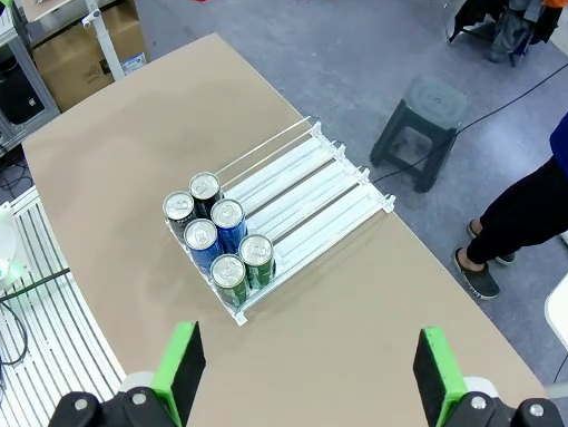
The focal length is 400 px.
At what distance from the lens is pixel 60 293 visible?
827 mm

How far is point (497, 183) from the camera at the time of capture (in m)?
1.867

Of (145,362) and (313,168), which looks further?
(313,168)

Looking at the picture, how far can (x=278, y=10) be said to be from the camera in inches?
92.68

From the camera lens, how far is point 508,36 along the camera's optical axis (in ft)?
6.627

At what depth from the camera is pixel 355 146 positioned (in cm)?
193.9

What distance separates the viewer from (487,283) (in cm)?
158.4

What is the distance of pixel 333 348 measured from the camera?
665 millimetres

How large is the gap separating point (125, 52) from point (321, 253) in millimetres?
1733

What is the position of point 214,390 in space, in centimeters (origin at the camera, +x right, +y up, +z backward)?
(-12.1, -29.9, -63.0)

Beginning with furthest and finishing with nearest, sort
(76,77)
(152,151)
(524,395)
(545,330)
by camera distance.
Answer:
(76,77)
(545,330)
(152,151)
(524,395)

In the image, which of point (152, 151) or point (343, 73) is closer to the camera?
point (152, 151)

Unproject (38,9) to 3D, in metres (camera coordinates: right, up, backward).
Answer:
(-1.045, 0.864, -1.318)

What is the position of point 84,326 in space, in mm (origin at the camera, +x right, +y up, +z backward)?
(-450, -247, -799)

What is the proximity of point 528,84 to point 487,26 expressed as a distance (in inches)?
20.49

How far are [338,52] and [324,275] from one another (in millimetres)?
1824

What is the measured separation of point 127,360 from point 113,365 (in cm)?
15.6

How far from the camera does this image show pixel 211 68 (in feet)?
3.129

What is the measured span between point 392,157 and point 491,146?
63.0 centimetres

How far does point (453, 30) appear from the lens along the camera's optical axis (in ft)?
7.268

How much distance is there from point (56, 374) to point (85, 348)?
9.8 centimetres

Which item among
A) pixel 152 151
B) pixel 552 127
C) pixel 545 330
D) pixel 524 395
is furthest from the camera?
pixel 552 127
